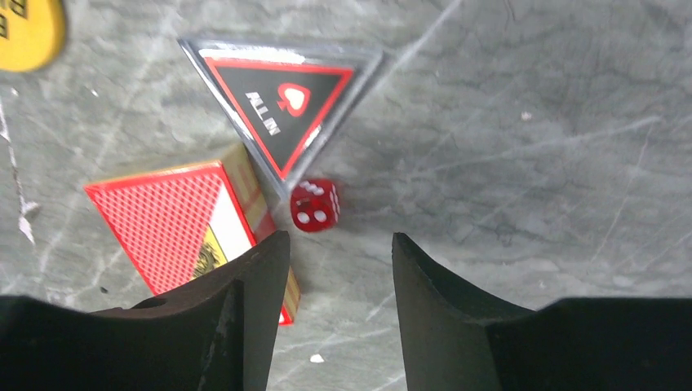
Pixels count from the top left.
Query: What forward distance along the gripper's axis separates the fingertips from the tiny red dice?
Result: around 0.6 centimeters
Query: Check whether the end effector's approach axis comes within 3 centimeters of the tiny red dice. (Y/N)
Result: Y
Query: For alignment with the yellow button, what lateral step should the arm take?
Result: left by 11.1 centimeters
Query: The yellow button — how far ahead of the fingertips along the approach axis?
Result: around 4.9 centimeters
